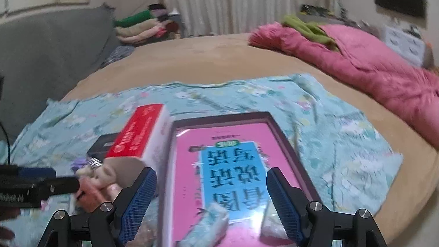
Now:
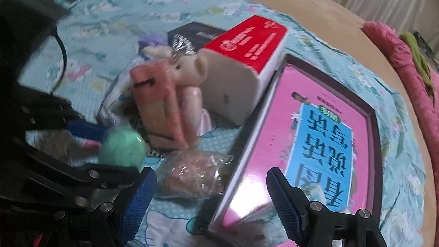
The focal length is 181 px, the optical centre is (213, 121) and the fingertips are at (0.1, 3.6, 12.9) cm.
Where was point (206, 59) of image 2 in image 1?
[108, 165]
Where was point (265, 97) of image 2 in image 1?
[168, 164]
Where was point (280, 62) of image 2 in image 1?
[167, 133]
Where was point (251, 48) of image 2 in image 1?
[133, 141]
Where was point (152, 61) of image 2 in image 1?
[80, 180]
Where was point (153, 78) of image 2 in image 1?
[83, 191]
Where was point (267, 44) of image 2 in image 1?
[145, 130]
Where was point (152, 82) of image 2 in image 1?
[83, 193]
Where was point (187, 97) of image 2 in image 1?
[110, 192]
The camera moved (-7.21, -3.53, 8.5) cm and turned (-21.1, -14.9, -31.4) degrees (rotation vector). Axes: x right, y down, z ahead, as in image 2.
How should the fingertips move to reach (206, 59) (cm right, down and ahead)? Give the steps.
Match in image 1: (108, 165)
Lens distortion: too large to triangulate
Depth ≈ 18.1 cm
Right of the camera ≈ -0.7 cm
Down from the camera ≈ -6.5 cm
From the fingertips = (right, down, depth) − fingertips = (-0.7, -6.5, 18.1) − (0.1, 3.6, 12.9) = (-0.8, -10.1, 5.2) cm
Would the fingertips close on that exact spot? no
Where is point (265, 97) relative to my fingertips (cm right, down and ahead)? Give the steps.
Match in image 1: (168, 164)
Lens distortion: too large to triangulate
Depth ≈ 21.9 cm
Right of the camera ≈ 6.6 cm
Down from the camera ≈ -3.0 cm
From the fingertips = (right, down, depth) − fingertips = (6.6, -3.0, 21.9) − (0.1, 3.6, 12.9) = (6.5, -6.6, 9.0) cm
Would the fingertips close on that exact spot? no
